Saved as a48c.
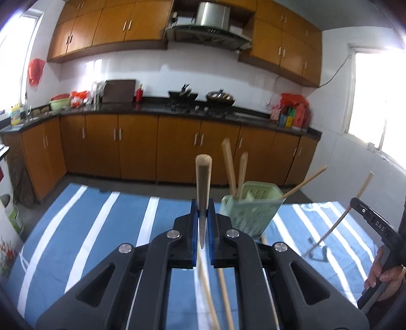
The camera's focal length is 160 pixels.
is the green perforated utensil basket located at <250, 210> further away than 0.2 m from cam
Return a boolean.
true
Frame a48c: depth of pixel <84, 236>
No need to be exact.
0.3 m from the camera.
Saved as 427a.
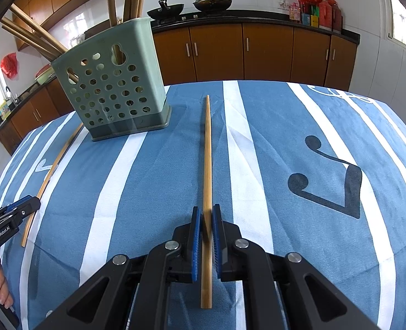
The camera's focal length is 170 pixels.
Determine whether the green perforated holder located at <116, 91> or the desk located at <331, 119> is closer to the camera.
That's the green perforated holder.
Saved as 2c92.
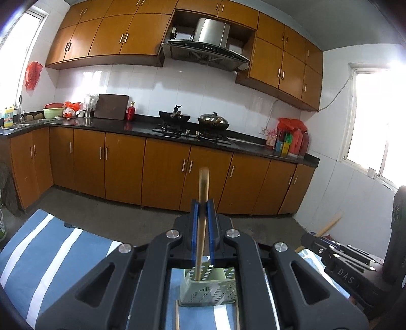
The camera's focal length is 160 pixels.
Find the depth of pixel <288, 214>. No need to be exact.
The camera is 1.9 m from pixel <288, 214>.
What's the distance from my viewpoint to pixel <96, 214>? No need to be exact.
Somewhere near 1.2 m.
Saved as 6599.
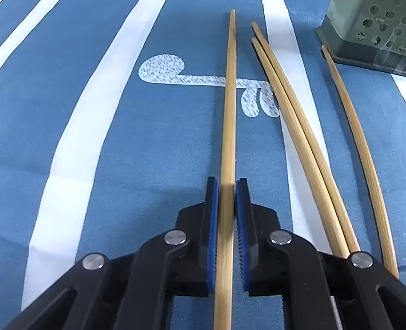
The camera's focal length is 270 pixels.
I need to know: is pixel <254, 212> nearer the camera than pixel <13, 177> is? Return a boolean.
true
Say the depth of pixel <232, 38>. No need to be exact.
Looks like 0.2 m.
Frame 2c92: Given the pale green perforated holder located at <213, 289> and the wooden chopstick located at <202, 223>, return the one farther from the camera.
The pale green perforated holder is the more distant one.
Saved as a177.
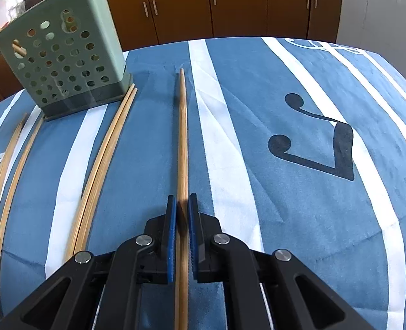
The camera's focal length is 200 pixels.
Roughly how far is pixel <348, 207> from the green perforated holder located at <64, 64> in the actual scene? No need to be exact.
Somewhere around 0.3 m.
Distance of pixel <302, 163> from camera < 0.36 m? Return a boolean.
true
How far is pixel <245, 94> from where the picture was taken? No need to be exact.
About 0.2 m.
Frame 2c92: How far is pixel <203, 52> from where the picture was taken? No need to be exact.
Pixel <203, 52> sits about 1.2 m away.
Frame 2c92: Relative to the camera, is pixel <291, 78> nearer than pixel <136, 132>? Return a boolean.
false
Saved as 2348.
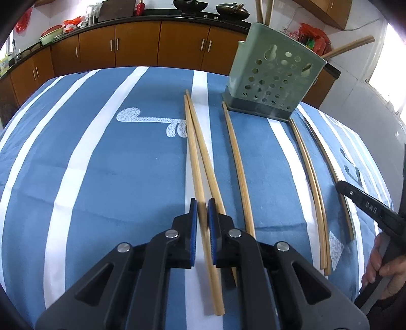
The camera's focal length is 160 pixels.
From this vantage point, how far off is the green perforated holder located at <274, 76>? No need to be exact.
Depth: 0.2 m.
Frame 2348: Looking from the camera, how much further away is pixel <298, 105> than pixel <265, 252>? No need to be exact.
Something like 0.3 m.
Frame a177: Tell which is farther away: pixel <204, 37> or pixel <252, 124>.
The farther one is pixel <204, 37>.
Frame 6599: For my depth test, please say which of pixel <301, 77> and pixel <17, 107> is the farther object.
That would be pixel <301, 77>.
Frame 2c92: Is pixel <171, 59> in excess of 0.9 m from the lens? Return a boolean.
true
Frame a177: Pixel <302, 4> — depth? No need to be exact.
About 1.0 m.
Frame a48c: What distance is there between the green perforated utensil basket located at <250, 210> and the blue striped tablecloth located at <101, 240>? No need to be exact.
It's about 0.4 m.
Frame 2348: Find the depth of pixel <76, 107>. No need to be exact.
The camera is 0.2 m from pixel <76, 107>.
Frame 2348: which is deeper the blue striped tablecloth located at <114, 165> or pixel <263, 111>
pixel <263, 111>
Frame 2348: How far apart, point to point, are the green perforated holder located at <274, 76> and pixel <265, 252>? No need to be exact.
About 0.2 m, straight-line.
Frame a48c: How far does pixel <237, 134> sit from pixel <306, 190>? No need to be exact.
Close to 1.3 m.
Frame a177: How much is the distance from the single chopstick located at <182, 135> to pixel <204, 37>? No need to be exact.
They're about 1.3 m apart.
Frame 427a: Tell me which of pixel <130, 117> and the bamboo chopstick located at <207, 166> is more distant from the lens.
I'd go with pixel <130, 117>.
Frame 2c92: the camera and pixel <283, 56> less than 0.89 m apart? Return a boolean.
false
